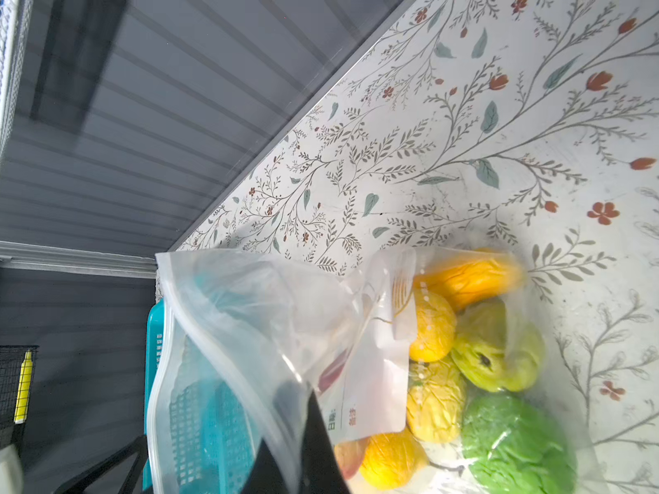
Tell me how far it is between pixel (311, 97) and pixel (398, 237). In inches, please. Digits only.
12.0
What's the range from the camera to pixel (517, 139)? In inches, please. Digits only.
11.3
Could you check which is nearer to the camera, pixel (6, 102) or pixel (96, 48)?
pixel (6, 102)
By how much does the camera's distance to pixel (311, 97) exceed its distance to pixel (398, 237)? In inches, please. Digits only.
5.7
At what distance from the camera does pixel (158, 44) appear? In inches, please. Digits only.
13.7
Please estimate how far pixel (6, 102) lies from pixel (96, 48). In inches, please. Digits only.
5.7
What's the distance to pixel (418, 140) from the camera position? In inches, please. Digits only.
13.7
